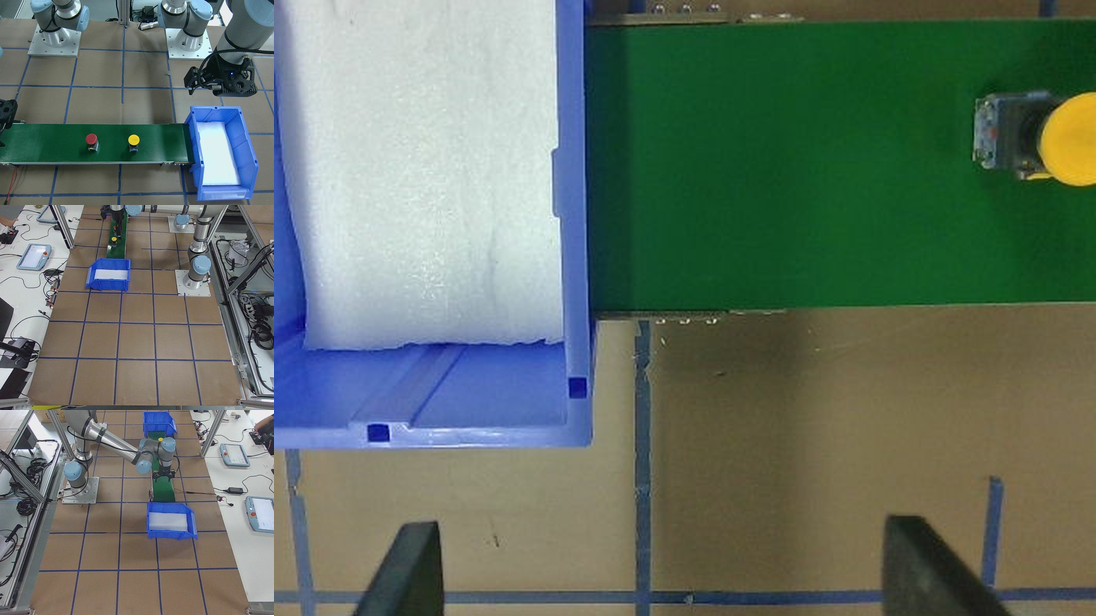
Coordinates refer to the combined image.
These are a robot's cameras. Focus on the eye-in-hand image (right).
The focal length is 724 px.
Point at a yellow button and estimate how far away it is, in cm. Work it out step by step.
Position in the image: (1053, 140)
Endpoints: (1067, 101), (1067, 184)
Span in the image = 184 - 101 = 83 px
Real span: about 3.5 cm
Depth = focal length * real span / span in the image = 724 * 3.5 / 83 = 30.5 cm
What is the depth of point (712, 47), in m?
0.37
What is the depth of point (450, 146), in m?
0.42
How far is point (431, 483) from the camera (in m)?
0.50
